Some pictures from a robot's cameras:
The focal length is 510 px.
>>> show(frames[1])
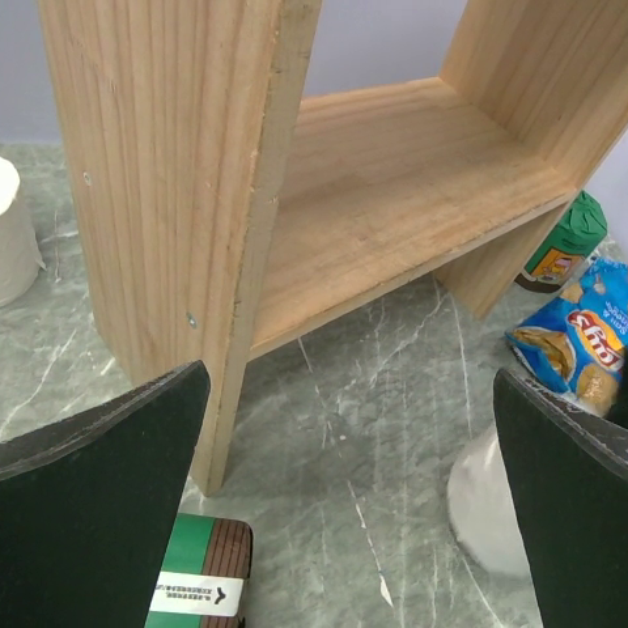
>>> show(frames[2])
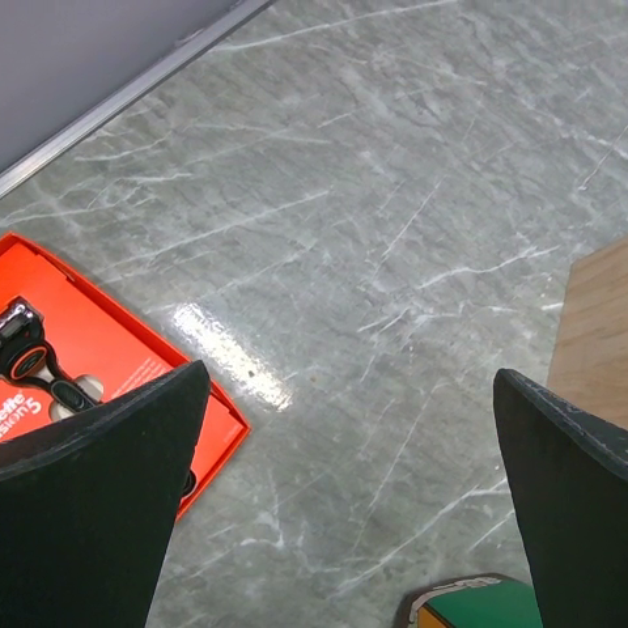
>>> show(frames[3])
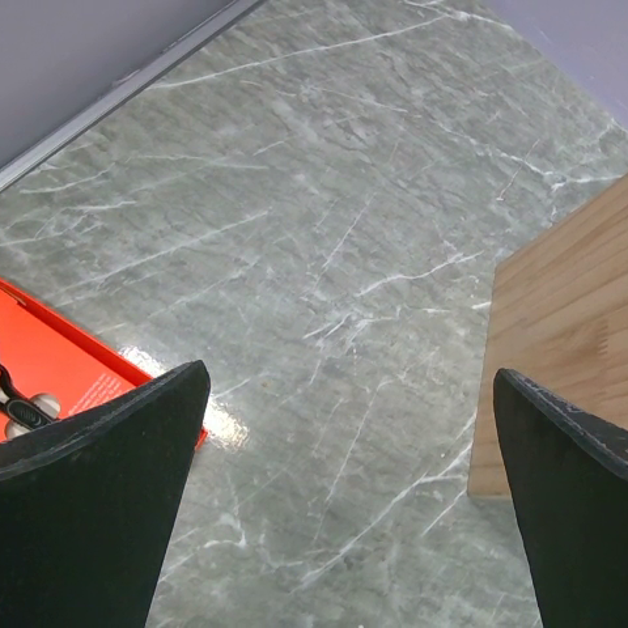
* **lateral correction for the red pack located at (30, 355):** left
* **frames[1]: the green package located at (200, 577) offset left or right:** left: 0.09 m
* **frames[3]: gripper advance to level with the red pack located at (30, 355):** 0.09 m
